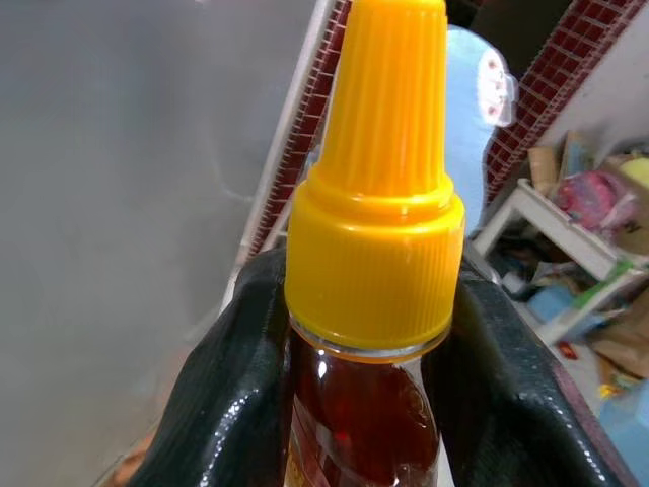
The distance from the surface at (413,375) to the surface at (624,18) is 1.43 m.
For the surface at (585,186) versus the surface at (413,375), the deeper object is the surface at (585,186).
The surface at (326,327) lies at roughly 0.06 m from the camera.
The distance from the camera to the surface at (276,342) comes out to 0.06 m.
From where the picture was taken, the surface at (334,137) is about 0.06 m away.
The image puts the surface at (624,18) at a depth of 1.10 m.
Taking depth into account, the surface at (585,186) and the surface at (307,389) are 1.45 m apart.
